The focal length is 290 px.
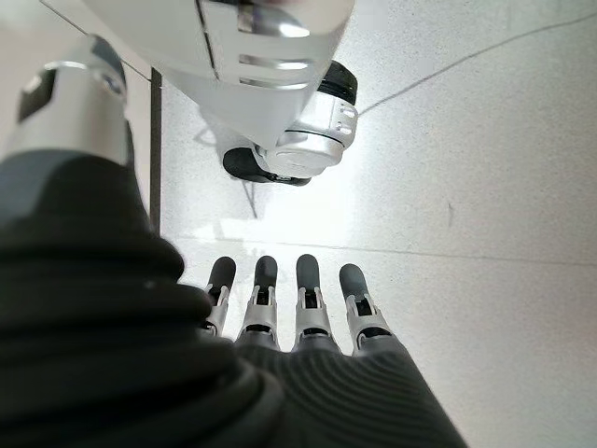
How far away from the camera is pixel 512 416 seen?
2.174 ft

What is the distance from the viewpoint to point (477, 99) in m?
0.60

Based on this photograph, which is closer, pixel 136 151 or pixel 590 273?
pixel 136 151

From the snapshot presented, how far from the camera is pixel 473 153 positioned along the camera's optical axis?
60.7 cm

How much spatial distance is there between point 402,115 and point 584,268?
514 millimetres

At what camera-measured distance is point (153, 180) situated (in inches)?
21.76

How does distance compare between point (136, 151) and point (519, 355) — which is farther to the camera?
point (519, 355)

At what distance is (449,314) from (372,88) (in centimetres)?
49.6

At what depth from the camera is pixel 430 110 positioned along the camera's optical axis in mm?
596

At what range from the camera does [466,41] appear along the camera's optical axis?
0.59 m

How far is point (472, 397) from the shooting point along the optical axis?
65.3 centimetres

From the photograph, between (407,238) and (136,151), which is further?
(407,238)

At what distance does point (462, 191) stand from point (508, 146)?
0.13 m

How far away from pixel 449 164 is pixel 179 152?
54.5 centimetres

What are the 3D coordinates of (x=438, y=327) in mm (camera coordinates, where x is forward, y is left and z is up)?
(636, -341, -254)

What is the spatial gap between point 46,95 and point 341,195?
56.9 cm

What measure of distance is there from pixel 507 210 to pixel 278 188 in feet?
1.56

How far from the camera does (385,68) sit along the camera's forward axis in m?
0.58

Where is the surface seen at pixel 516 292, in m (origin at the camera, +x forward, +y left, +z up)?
(0.637, -0.503, -0.179)

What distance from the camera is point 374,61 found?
0.58 meters

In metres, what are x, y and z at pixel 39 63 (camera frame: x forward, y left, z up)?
(0.295, 0.234, 0.141)
